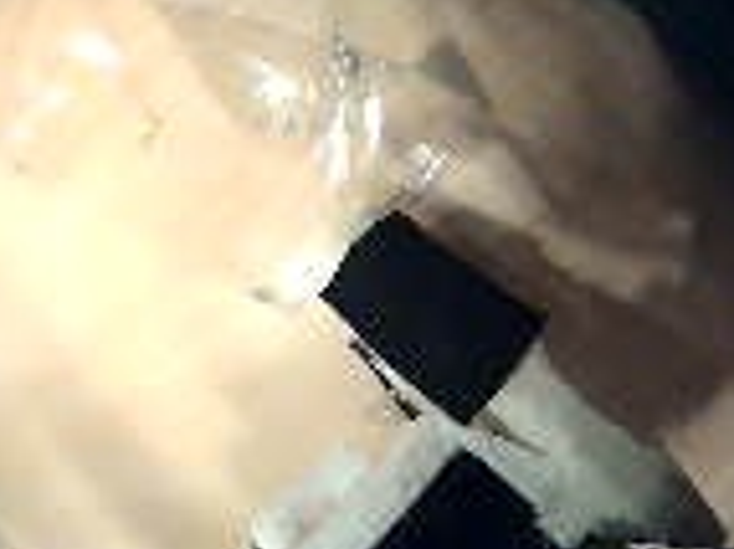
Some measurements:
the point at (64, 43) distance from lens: 5 centimeters.
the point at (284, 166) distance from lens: 6 centimeters.
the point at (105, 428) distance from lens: 10 centimeters.
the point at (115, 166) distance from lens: 6 centimeters.
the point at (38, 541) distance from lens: 19 centimeters.
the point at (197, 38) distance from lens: 5 centimeters.
